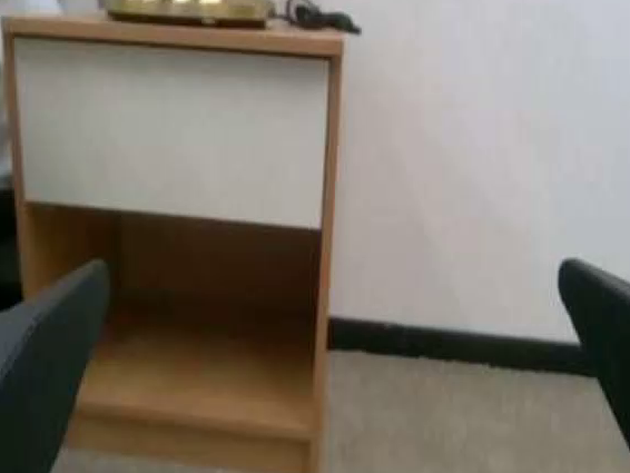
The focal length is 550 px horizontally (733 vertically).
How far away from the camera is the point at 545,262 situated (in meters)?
0.995

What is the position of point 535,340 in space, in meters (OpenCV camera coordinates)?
(0.405, 0.144, 1.024)

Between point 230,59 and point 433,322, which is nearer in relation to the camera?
point 230,59

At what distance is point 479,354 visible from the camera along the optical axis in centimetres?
103.1

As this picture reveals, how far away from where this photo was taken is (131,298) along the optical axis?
0.983 m

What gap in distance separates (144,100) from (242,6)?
5.86 inches

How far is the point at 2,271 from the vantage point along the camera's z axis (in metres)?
1.025

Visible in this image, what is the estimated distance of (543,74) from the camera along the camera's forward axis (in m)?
0.924

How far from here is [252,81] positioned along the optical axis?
614 millimetres

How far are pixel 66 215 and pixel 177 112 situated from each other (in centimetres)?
26.0

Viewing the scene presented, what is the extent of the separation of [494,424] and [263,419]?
397 mm

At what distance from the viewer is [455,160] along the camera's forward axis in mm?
960

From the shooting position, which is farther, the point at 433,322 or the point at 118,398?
the point at 433,322

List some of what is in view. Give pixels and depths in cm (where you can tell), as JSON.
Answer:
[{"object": "nightstand", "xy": [176, 228]}, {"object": "lamp", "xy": [186, 0], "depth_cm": 63.1}]

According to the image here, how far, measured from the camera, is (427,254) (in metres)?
0.999

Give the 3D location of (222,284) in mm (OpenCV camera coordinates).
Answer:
(-177, 68, 1020)

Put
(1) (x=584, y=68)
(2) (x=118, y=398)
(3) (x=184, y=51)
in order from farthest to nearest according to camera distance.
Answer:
(1) (x=584, y=68) > (2) (x=118, y=398) > (3) (x=184, y=51)

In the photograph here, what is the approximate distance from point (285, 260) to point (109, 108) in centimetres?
44.6
